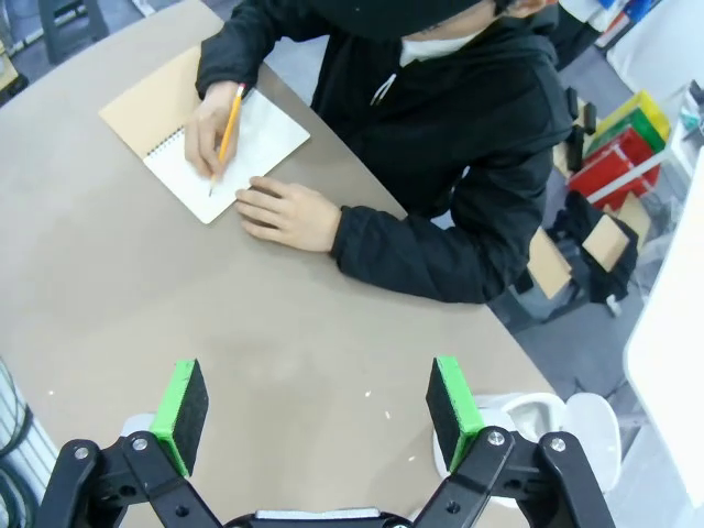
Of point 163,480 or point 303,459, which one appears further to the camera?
point 303,459

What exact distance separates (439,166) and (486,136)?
94 millimetres

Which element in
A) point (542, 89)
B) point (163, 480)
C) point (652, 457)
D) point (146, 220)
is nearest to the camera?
point (163, 480)

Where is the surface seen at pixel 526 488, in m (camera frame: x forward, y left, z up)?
(0.089, -0.046, -0.058)

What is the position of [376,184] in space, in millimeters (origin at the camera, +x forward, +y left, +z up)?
(588, -36, 133)

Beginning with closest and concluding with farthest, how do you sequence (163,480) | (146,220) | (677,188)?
(163,480), (146,220), (677,188)

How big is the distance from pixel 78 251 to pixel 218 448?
1.043 ft

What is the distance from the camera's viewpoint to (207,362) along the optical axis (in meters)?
0.46

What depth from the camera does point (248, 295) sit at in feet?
1.63

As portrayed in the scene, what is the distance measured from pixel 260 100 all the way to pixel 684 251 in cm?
107.5

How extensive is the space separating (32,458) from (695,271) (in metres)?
1.54

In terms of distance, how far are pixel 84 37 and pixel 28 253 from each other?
1740 millimetres

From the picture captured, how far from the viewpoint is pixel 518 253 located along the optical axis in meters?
0.53

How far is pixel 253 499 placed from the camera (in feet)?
1.40

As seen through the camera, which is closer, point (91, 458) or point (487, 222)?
point (91, 458)

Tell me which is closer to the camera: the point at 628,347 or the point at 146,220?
the point at 146,220

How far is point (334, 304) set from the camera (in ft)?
1.71

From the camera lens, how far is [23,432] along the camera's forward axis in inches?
18.38

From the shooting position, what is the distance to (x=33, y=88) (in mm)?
481

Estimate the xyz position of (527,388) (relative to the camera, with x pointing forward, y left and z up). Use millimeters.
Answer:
(562, -270, -179)

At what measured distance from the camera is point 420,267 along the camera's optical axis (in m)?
0.51

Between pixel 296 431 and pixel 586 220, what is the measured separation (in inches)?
51.31

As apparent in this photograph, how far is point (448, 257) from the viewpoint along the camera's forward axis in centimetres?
51.5
